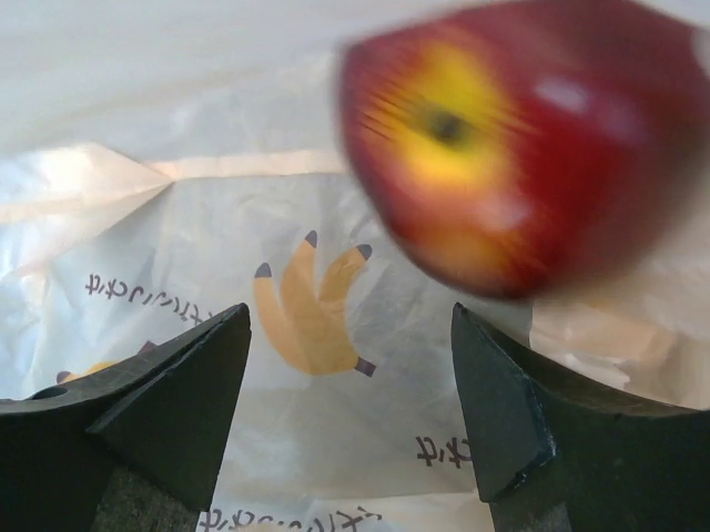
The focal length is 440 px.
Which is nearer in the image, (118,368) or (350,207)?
(118,368)

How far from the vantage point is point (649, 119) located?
0.12 meters

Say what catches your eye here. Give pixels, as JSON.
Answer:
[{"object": "apple", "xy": [499, 144]}]

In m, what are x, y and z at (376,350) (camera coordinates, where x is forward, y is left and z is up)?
(0.167, -0.005, -0.033)

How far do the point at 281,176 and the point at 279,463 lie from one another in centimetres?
11.8

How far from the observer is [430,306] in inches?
6.22

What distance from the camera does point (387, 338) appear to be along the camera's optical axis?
16.5cm

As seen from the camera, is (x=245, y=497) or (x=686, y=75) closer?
(x=686, y=75)

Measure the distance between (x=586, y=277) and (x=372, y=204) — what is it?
3.03 inches

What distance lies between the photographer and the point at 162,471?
0.09m

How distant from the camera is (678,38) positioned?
0.12 m

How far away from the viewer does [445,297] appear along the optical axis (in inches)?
6.12

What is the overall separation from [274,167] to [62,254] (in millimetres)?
121

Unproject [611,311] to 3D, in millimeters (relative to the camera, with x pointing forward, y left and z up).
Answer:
(133, -76, -15)

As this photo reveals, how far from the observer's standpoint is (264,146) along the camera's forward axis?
193 millimetres

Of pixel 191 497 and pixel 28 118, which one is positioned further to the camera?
pixel 28 118

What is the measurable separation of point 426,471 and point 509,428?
8.1 cm

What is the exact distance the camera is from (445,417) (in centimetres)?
15.5
